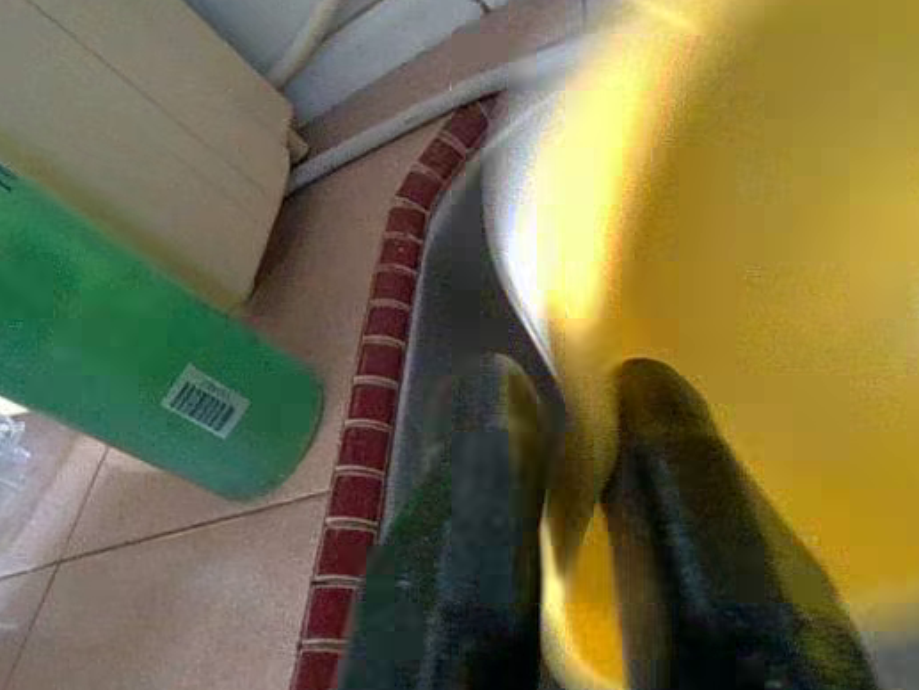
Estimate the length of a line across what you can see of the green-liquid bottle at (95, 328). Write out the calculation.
Real size ≈ 5.6 cm
Endpoints: (41, 409), (141, 260)
Size in the image = √((141 − 41)² + (409 − 260)²) = 179 px
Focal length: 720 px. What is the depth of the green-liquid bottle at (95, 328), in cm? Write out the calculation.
Depth = focal length × real size ÷ size in the image = 720 × 5.6 ÷ 179 = 22.5 cm
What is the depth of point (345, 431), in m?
0.264
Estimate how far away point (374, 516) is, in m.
0.244
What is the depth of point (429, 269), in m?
0.308
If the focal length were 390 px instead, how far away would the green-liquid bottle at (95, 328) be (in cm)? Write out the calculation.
Depth = focal length × real size ÷ size in the image = 390 × 5.6 ÷ 179 = 12.2 cm
